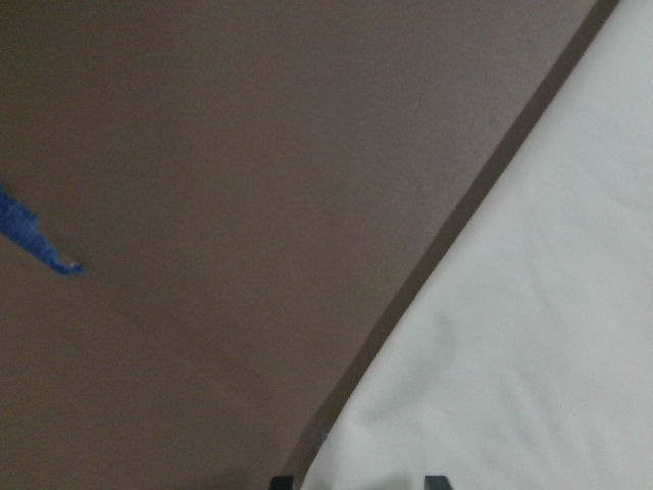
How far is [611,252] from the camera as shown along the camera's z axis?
192mm

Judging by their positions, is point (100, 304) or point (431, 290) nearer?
point (100, 304)

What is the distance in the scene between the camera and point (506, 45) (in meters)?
0.18

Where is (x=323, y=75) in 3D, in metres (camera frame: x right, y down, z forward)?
(-0.001, -0.059, 0.163)

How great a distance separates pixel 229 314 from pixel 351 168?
2.57 inches

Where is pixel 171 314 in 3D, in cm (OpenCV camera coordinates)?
(-5.0, 2.2, 15.4)

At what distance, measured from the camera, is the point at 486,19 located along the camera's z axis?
0.18 metres

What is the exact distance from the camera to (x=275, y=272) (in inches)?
6.36

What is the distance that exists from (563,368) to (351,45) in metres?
0.15

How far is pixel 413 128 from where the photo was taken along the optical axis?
171 mm

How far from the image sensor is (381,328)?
6.75 inches

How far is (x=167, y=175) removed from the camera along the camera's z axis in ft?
0.50

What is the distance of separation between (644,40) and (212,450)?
0.23m

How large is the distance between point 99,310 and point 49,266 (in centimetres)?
2.0

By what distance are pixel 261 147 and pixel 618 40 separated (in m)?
0.15

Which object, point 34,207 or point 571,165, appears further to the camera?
point 571,165

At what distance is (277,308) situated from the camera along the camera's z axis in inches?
6.39

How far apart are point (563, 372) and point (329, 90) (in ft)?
0.47

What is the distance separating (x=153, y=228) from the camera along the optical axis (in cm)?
15.2

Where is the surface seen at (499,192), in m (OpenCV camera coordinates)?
(0.065, -0.021, 0.180)

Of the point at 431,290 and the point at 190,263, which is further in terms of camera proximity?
the point at 431,290
